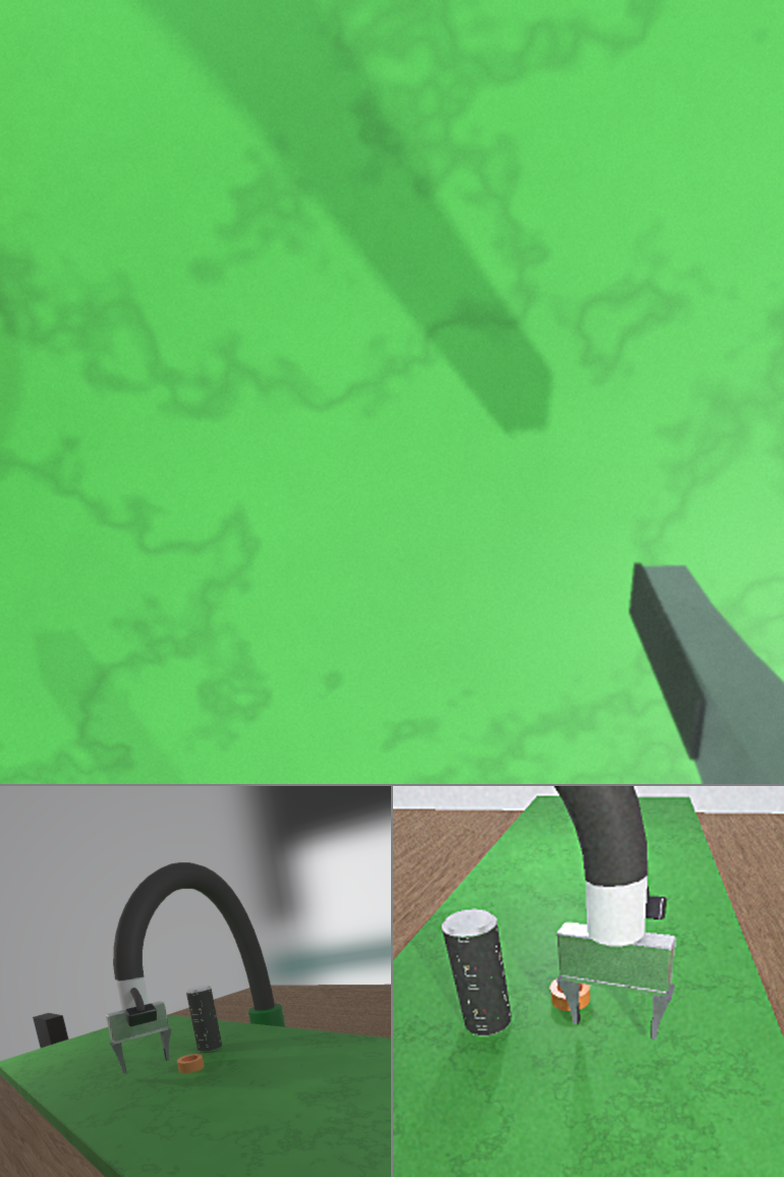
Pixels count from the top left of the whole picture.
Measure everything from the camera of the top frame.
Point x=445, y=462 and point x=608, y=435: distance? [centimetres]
2.1 cm
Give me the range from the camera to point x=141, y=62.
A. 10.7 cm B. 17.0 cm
A. 10.7 cm
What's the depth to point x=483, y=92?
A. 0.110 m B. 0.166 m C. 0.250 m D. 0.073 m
A. 0.110 m
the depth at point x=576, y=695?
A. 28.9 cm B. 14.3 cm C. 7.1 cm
B. 14.3 cm
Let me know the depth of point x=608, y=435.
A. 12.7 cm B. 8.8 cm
A. 12.7 cm
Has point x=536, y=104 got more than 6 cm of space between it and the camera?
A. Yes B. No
A. Yes
